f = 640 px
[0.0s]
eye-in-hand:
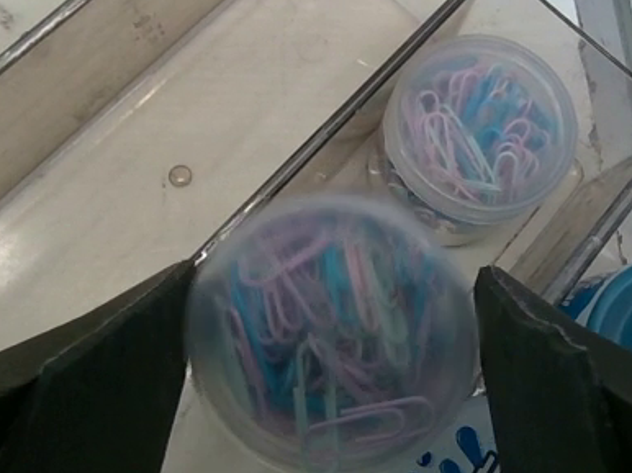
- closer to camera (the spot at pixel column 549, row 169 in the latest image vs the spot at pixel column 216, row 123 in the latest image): The spot at pixel column 549, row 169 in the latest image.
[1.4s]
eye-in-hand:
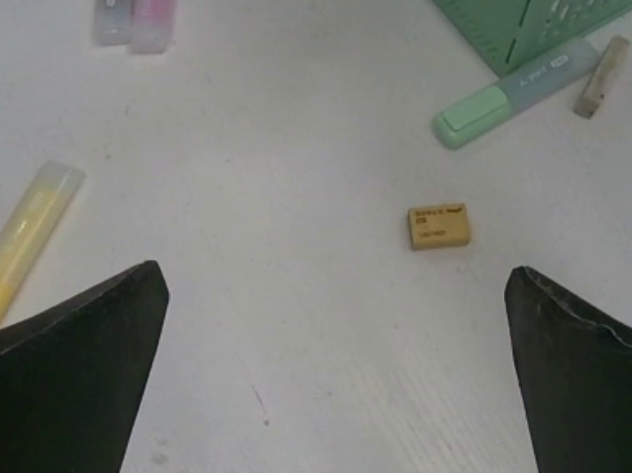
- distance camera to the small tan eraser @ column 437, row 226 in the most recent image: 353mm.
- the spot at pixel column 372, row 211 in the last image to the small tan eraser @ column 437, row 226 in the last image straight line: 40mm.
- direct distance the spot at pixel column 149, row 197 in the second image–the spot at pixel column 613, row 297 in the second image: 270mm.
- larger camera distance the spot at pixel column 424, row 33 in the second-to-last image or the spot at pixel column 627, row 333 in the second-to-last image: The spot at pixel column 424, row 33 in the second-to-last image.
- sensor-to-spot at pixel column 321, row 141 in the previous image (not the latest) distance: 183mm.
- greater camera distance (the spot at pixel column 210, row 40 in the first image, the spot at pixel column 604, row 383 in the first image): The spot at pixel column 210, row 40 in the first image.
